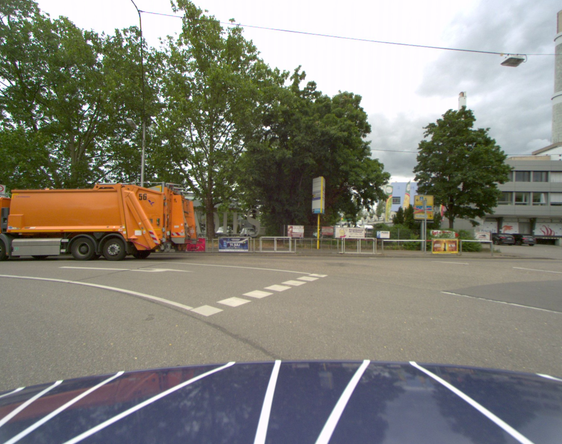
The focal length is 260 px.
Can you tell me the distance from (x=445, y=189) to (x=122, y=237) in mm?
22675

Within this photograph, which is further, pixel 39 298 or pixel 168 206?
pixel 168 206

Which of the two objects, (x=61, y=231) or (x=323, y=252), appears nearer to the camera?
(x=61, y=231)

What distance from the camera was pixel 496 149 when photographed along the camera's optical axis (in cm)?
1924

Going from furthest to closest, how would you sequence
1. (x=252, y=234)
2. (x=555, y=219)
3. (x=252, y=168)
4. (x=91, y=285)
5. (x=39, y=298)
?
(x=555, y=219), (x=252, y=234), (x=252, y=168), (x=91, y=285), (x=39, y=298)

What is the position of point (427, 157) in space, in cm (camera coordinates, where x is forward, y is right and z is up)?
(2187, 1205, 528)

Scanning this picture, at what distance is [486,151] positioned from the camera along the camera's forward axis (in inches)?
755

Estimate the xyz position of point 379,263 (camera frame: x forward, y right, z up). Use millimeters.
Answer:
(12502, 4705, -2000)

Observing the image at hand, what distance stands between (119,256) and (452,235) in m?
21.9

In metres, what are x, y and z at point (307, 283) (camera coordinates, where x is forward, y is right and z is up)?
(7.50, 0.77, -1.79)

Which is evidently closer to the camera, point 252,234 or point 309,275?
point 309,275

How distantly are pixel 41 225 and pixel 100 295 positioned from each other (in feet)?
27.0

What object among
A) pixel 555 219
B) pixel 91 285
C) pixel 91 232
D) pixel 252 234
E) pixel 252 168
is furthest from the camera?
pixel 555 219

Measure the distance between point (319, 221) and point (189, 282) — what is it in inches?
628

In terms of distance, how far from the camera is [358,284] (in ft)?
24.7

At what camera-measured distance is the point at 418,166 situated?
22.5 metres

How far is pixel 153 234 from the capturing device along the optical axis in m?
11.2

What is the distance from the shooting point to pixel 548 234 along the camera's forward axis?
41.8m

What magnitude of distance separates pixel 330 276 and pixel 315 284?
144 centimetres

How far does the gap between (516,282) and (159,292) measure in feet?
34.9

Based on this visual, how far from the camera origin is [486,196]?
787 inches

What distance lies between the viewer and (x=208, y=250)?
16207 mm

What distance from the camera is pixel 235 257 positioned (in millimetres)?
15212
